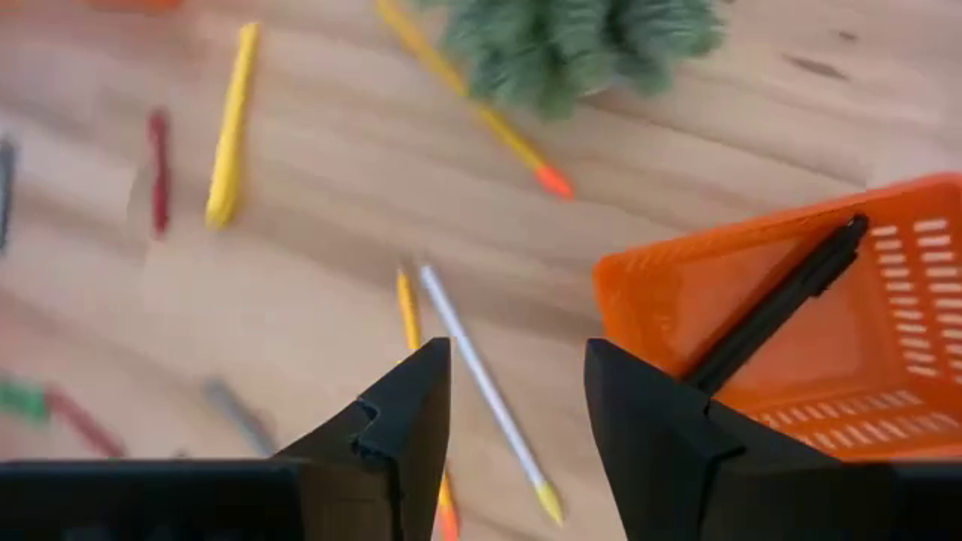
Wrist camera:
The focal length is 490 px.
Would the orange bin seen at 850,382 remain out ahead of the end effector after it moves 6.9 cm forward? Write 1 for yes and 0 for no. 1
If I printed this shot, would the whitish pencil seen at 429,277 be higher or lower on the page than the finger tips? higher
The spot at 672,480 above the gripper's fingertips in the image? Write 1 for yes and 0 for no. 0
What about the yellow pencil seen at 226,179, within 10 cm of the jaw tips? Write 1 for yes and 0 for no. 0
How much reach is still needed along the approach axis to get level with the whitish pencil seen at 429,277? 18.4 cm
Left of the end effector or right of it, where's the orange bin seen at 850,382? right
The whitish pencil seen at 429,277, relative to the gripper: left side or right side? left
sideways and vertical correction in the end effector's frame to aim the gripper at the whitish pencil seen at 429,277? left 4.0 cm, down 5.2 cm
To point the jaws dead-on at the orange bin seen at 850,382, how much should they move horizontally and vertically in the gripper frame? right 18.4 cm, down 8.7 cm
